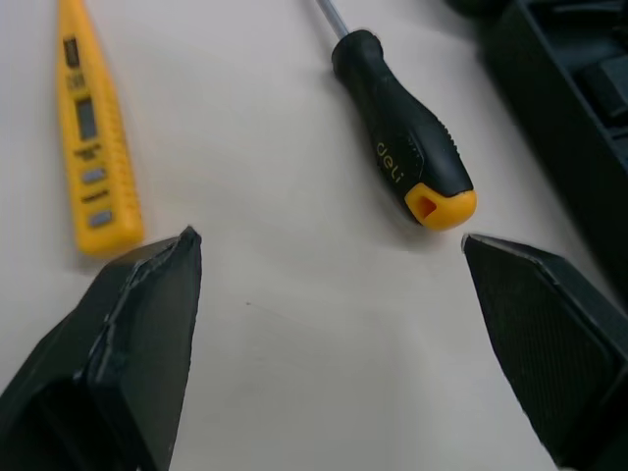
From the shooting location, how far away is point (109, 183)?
0.376 ft

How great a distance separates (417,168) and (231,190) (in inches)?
2.55

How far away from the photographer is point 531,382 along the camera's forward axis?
0.234ft

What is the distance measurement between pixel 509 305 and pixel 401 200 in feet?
0.225

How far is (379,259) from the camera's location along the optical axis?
5.32 inches

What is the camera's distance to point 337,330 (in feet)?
0.397

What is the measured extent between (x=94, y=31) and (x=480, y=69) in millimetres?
168

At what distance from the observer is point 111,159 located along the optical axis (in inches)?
4.62

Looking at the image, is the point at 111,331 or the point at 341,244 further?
the point at 341,244

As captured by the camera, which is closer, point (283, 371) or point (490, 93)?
point (283, 371)

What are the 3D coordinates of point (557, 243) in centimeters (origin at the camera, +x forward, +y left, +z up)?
(15.4, -9.9, -0.4)

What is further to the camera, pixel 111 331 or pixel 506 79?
pixel 506 79

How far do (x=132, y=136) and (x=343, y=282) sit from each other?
0.286 ft

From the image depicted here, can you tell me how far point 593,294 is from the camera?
0.063 m

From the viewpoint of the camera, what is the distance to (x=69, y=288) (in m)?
0.110

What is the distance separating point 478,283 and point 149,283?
0.243 ft

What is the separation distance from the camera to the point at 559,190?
166 millimetres

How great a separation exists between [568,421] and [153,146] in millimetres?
133

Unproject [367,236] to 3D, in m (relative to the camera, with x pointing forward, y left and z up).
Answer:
(0.138, -0.019, -0.001)

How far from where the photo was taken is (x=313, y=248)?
0.132 meters

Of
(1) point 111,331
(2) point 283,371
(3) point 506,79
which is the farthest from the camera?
(3) point 506,79

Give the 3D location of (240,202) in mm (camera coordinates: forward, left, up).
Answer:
(132, 25, 11)

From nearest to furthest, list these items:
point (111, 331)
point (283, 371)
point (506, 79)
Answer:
point (111, 331), point (283, 371), point (506, 79)
